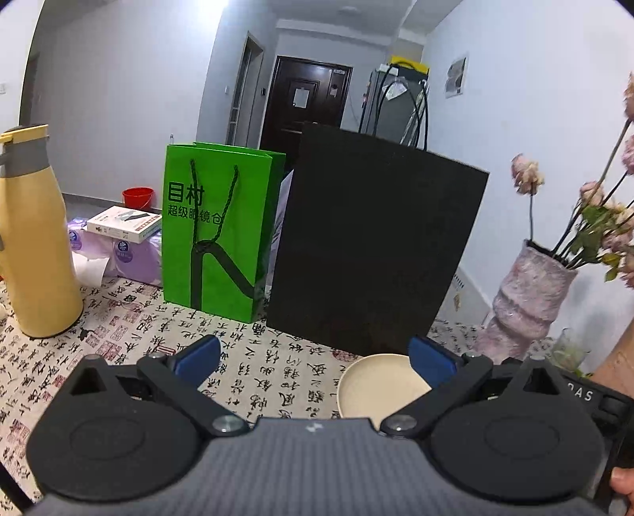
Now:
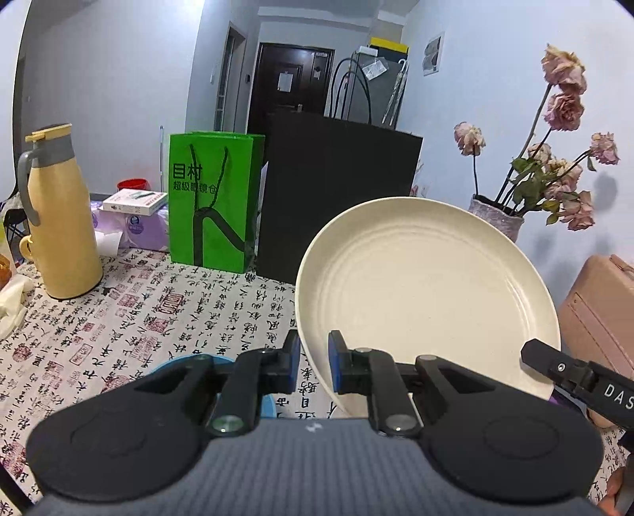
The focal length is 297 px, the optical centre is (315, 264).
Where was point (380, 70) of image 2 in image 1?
[400, 90]
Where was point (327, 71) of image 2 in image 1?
[344, 89]
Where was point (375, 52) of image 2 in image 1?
[396, 71]
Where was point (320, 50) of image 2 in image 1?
[338, 67]
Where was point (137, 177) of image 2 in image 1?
[145, 185]
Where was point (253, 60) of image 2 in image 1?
[269, 73]
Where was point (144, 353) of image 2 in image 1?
hidden
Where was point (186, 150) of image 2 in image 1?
[186, 167]
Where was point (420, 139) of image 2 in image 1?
[486, 174]
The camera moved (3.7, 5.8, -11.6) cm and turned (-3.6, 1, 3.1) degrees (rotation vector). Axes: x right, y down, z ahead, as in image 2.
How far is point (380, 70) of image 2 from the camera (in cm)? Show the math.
Same point in image 1: (400, 90)
Lens distortion: too large to triangulate
Depth ≈ 257.2 cm
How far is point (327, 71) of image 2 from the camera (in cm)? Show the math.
Same point in image 1: (344, 89)
Lens distortion: too large to triangulate
Depth ≈ 413.5 cm
